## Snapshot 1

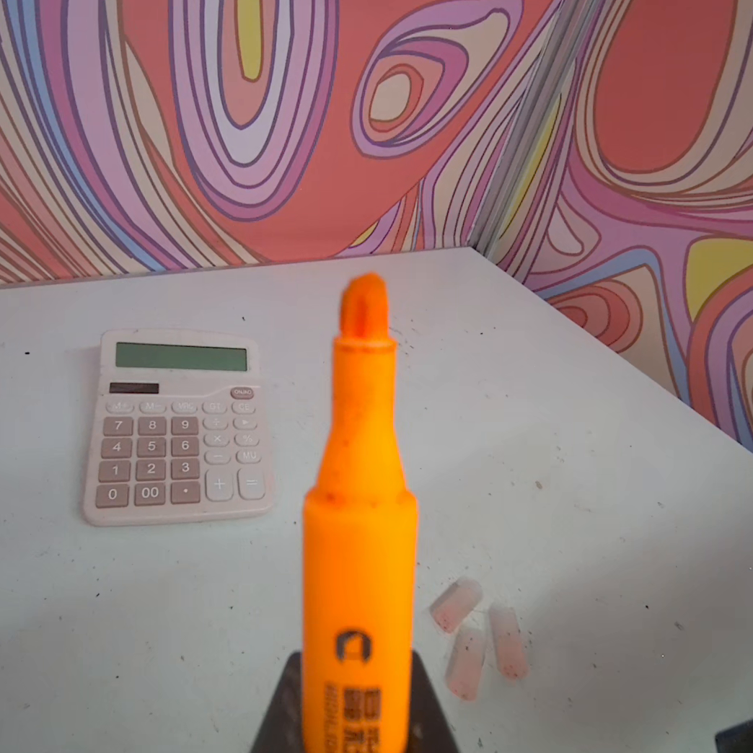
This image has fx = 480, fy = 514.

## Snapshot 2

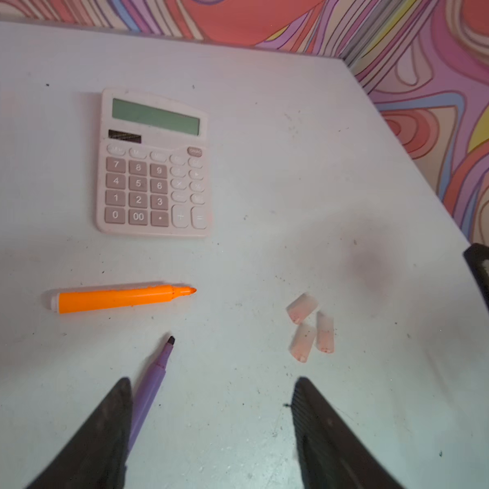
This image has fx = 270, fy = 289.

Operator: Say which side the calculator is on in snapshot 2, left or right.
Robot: Left
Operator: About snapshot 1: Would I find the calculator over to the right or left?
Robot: Left
